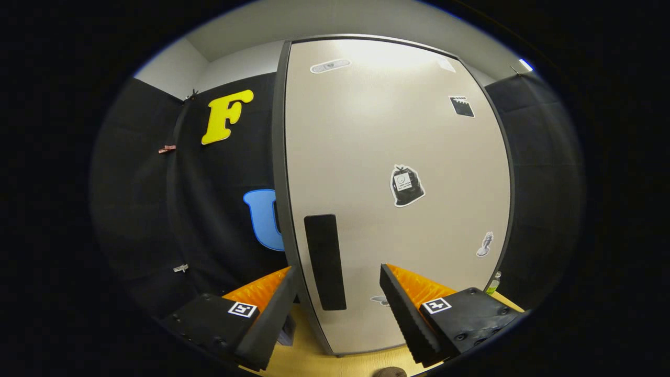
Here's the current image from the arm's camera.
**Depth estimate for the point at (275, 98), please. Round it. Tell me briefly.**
About 20 centimetres.

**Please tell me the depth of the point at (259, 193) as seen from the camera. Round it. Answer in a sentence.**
That's 58 centimetres.

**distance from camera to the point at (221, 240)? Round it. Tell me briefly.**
Approximately 57 centimetres.

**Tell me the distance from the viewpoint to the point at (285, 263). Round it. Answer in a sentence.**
The camera is 58 centimetres from the point at (285, 263).

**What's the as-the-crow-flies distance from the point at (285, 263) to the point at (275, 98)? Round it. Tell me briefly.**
About 60 centimetres apart.

